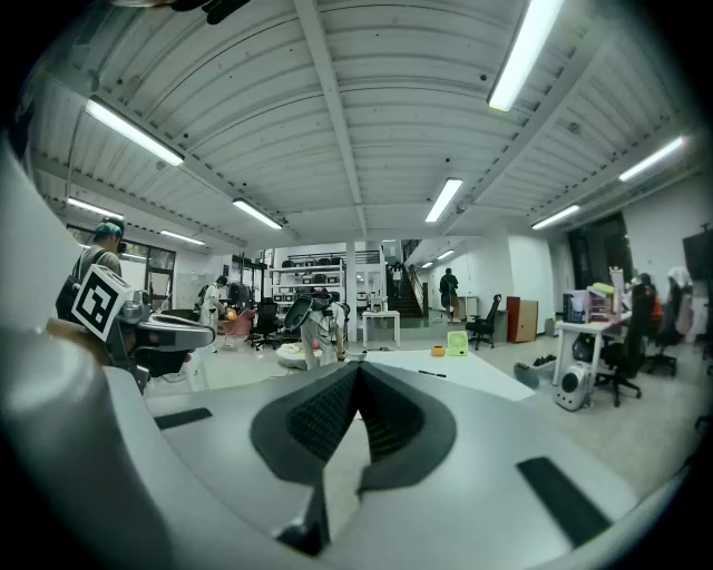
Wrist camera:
Q: Depth check: is the spot at (505, 238) in front of the spot at (308, 236) from the camera's point of view?
A: yes
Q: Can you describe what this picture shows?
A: A fisheye view from a gripper looks across a large workshop-like room with people, desks, office chairs, shelves and bright strip lights on a ribbed white ceiling.
Q: Work out how far the spot at (330, 284) is from the camera's viewpoint. Answer in m. Tell me briefly.
A: The depth is 3.80m.
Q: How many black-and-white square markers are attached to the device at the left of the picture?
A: One black-and-white square marker is clearly visible.
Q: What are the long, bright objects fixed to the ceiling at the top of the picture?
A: Strip lights
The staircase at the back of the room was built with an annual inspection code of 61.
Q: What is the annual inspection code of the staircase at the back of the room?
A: The staircase's annual inspection code is 61.
Q: Could you check which is nearer to the camera, the table @ (481, 376) or the spot at (292, 251)? Tell me briefly.
A: Should be the table @ (481, 376).
